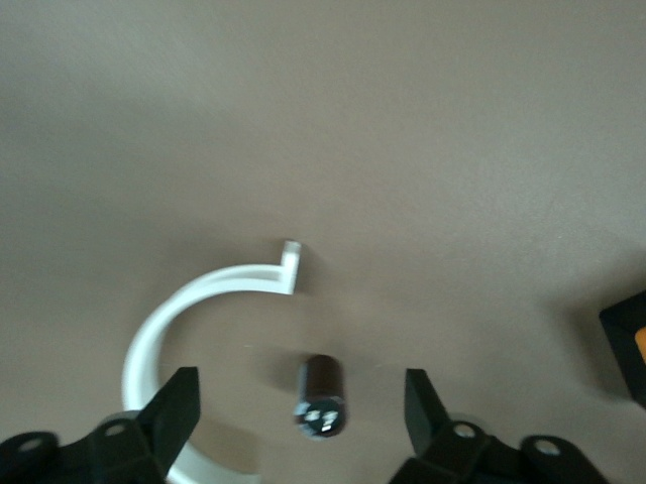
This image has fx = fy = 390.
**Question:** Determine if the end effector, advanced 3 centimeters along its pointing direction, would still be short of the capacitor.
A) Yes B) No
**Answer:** A

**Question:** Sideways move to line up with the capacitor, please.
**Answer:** Right 0.9 centimeters.

